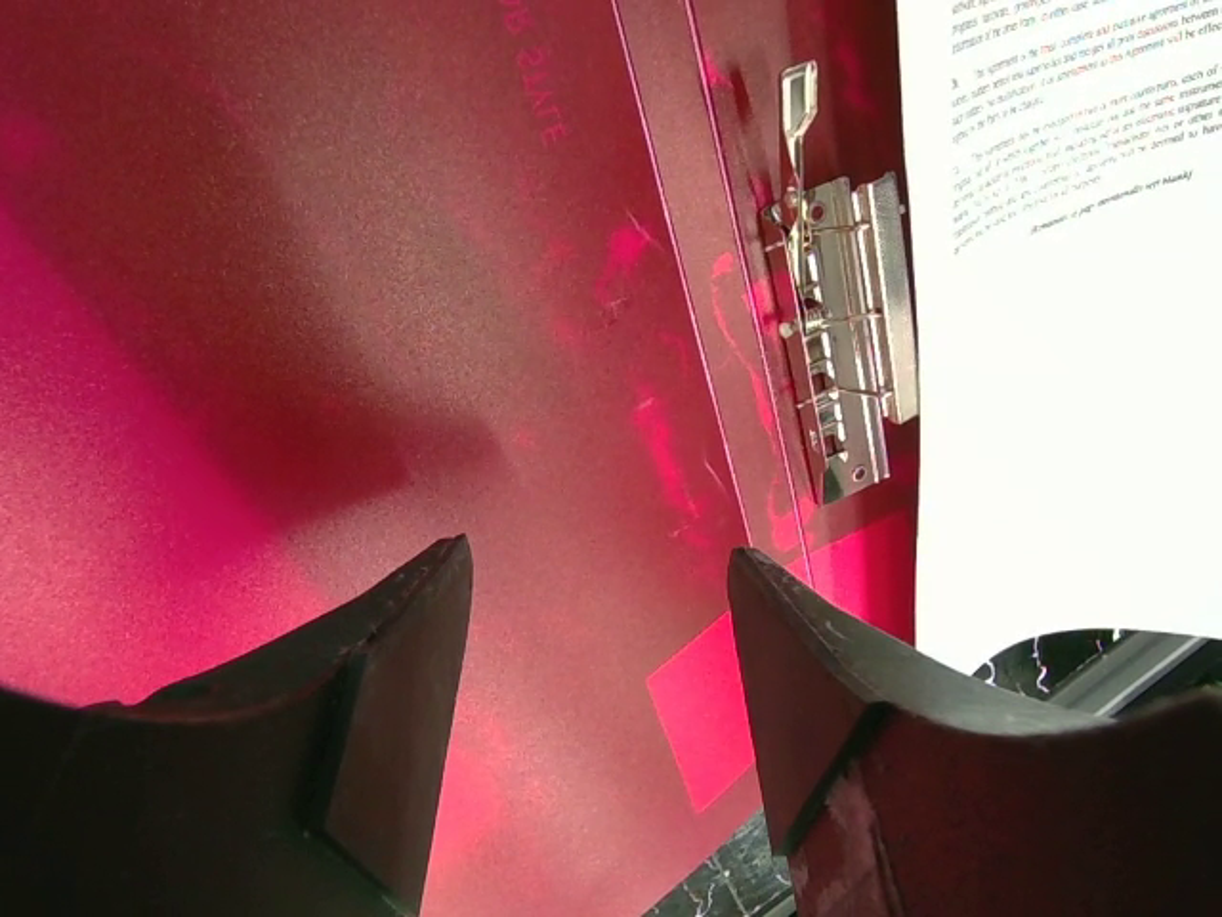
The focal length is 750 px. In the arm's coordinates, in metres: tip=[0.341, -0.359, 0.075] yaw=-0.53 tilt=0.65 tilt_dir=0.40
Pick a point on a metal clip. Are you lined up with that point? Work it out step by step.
Metal clip: at (850, 335)
Spot straight below the gripper: (516, 466)
Error right in the picture ≈ 0.091 m
Error up in the picture ≈ 0.032 m
Picture right, in the arm's axes = (cos(yaw), sin(yaw)) = (cos(-0.53), sin(-0.53)) = (0.863, -0.506)
Picture up, in the arm's axes = (-sin(yaw), cos(yaw)) = (0.506, 0.863)
Move = error right × picture right + error up × picture up = 0.091 × (0.863, -0.506) + 0.032 × (0.506, 0.863) = (0.095, -0.018) m
New position = tip + move = (0.341, -0.359) + (0.095, -0.018) = (0.436, -0.377) m
Distance to move = √(0.095² + (-0.018)²) = 0.097 m
Lined up (within 0.02 m)? 0.097 ≥ 0.02, so no
